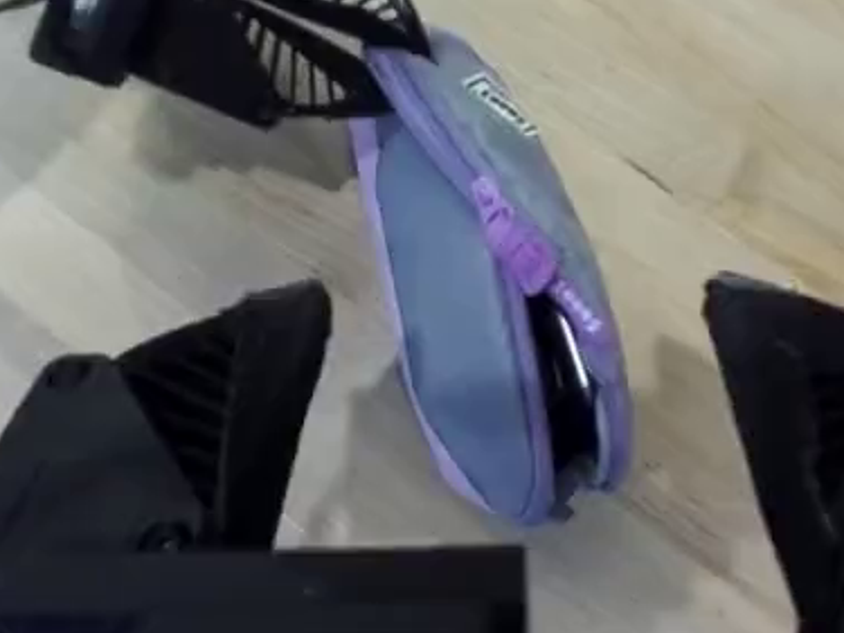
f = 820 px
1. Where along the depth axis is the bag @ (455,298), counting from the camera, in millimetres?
~313 mm
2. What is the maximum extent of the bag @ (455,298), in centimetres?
~18.3 cm
